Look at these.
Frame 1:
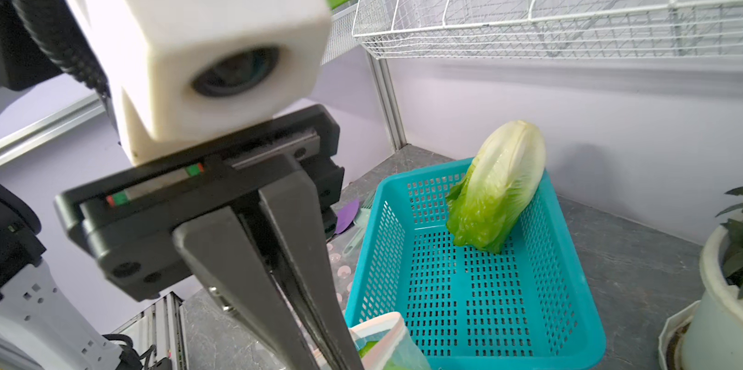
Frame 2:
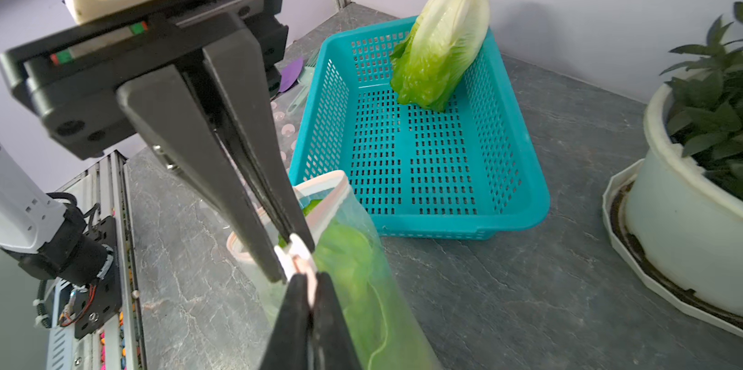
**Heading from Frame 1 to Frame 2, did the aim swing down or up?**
down

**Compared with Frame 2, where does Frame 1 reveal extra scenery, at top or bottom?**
top

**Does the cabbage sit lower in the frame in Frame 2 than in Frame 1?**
no

